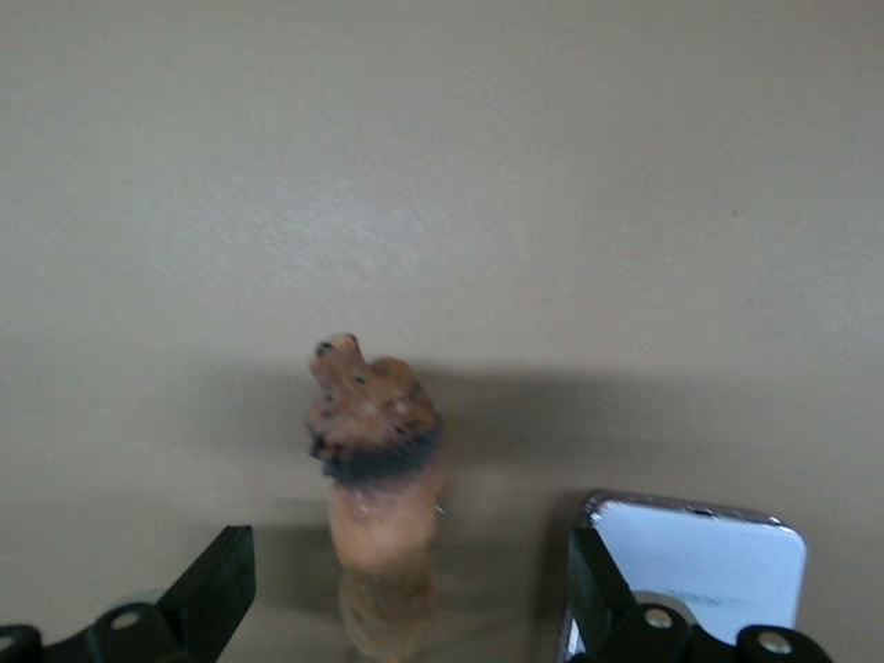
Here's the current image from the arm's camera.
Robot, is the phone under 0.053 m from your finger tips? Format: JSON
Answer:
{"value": false}
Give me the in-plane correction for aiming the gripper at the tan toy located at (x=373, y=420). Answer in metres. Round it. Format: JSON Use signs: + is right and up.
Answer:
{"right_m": -0.01, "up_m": 0.05}
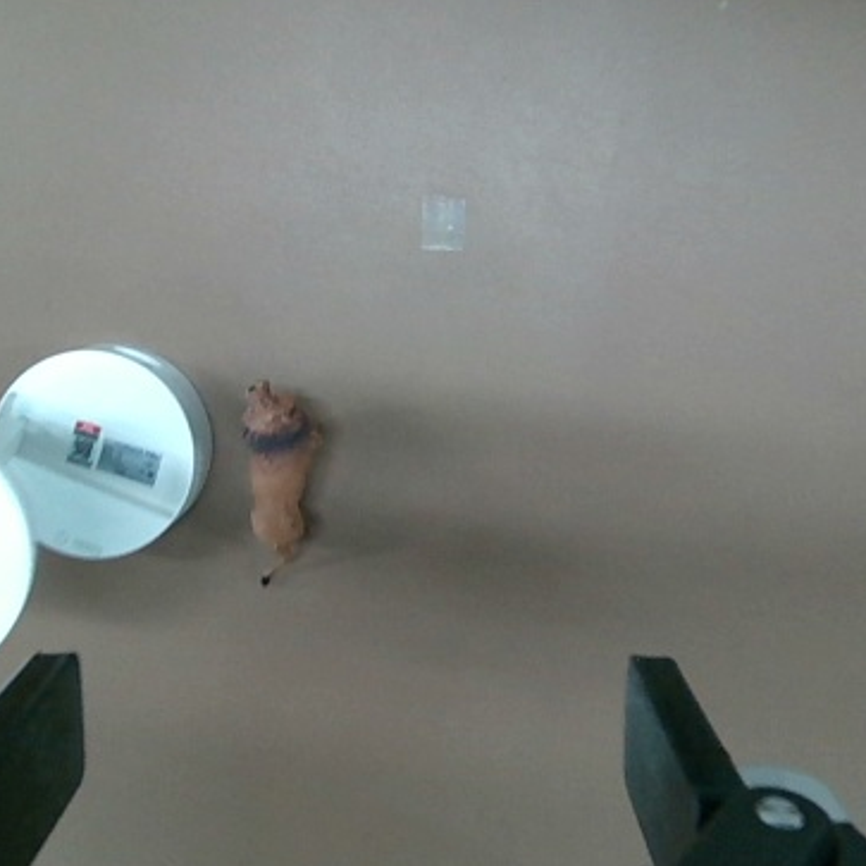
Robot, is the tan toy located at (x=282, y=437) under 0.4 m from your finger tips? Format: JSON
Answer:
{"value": true}
